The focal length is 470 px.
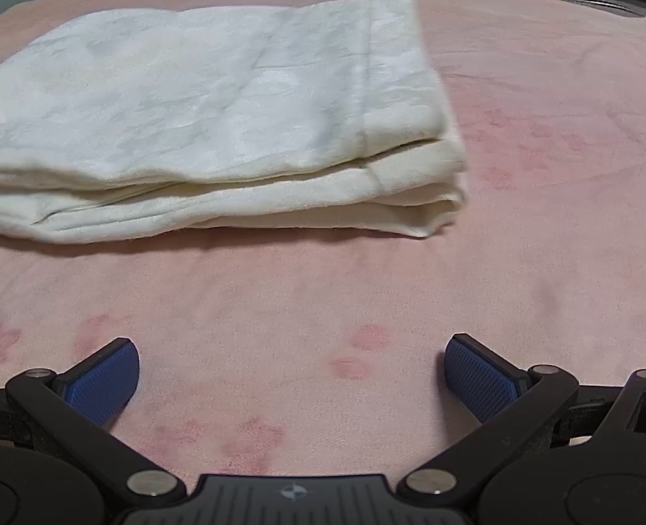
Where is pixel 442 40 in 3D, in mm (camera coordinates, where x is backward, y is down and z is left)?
(-402, -207, -116)

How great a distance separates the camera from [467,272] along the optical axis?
0.183 meters

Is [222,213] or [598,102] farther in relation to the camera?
[598,102]

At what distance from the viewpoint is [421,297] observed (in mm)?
174

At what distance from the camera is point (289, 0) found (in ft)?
1.643

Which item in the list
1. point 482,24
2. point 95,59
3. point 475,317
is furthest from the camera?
point 482,24

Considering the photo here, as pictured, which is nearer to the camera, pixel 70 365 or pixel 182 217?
pixel 70 365

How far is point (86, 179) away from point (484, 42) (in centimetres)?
38.8

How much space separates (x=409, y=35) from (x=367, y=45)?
26mm

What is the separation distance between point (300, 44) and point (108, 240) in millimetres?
169

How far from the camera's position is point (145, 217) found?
0.580ft

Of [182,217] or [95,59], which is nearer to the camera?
[182,217]

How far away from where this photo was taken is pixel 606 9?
1.022 metres

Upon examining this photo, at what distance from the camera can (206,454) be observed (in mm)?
125

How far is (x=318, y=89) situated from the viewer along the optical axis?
0.228m

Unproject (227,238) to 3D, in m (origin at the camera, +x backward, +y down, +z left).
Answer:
(-0.194, -0.010, 0.040)

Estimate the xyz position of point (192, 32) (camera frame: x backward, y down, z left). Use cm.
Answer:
(-27.7, -15.1, 8.5)

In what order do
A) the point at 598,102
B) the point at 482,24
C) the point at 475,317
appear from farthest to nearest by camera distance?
1. the point at 482,24
2. the point at 598,102
3. the point at 475,317

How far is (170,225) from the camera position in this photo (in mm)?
177

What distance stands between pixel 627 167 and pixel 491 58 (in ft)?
0.585

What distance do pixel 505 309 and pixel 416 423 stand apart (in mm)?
60

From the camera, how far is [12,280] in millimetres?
169

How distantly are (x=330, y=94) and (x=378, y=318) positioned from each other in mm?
117
